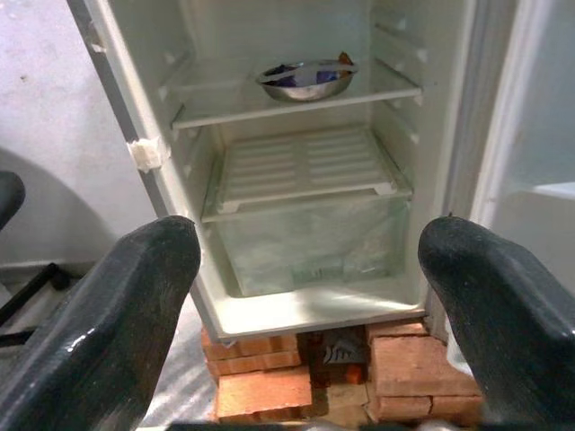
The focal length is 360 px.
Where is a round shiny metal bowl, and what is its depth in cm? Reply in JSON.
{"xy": [306, 79], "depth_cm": 55.5}
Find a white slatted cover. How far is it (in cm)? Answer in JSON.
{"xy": [306, 166], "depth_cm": 71.0}
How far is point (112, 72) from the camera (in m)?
0.417
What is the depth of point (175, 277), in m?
0.087
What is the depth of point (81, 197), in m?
1.038
